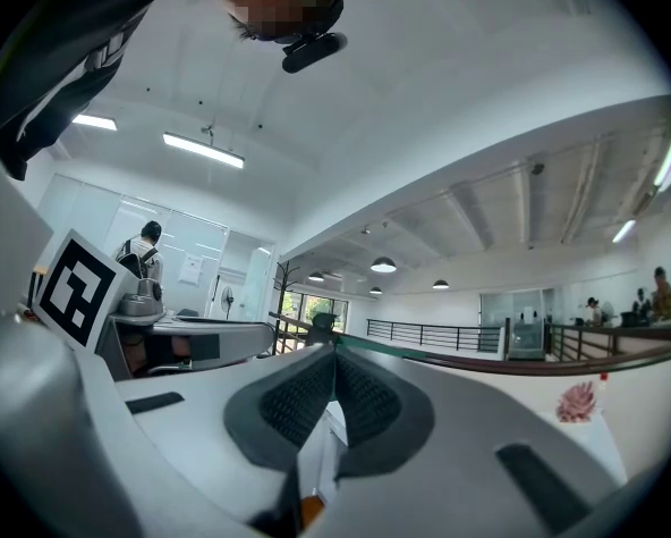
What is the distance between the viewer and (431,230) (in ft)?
13.243

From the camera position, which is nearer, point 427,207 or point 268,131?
point 268,131

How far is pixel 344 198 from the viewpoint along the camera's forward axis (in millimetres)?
1755

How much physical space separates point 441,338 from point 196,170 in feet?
25.897

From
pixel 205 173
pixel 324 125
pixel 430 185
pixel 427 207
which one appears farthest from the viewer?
pixel 427 207

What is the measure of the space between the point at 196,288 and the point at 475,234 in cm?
624.5

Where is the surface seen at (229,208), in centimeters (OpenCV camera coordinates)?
(-183.3, -104.9, 254.5)

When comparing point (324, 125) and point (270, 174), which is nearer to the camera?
point (324, 125)

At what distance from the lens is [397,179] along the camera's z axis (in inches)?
46.39

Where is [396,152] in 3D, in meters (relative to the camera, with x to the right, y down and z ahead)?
(0.526, -0.991, 1.241)

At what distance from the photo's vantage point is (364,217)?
1.587 metres

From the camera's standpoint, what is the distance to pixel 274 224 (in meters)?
2.990

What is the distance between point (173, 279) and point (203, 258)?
1.956ft

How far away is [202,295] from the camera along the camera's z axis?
228.3cm

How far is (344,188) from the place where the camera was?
1.800 meters

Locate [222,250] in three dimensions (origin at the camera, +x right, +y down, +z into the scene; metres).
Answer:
(-1.872, -0.305, 2.490)

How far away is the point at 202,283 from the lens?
228.9cm

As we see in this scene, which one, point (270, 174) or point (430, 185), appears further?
point (270, 174)

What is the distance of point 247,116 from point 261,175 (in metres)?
1.076

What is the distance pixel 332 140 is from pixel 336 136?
72 millimetres

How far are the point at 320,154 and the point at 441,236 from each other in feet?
12.282

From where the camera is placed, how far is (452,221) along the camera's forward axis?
11.479ft

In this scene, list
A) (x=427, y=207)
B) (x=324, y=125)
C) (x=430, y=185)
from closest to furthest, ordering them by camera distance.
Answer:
(x=430, y=185), (x=324, y=125), (x=427, y=207)
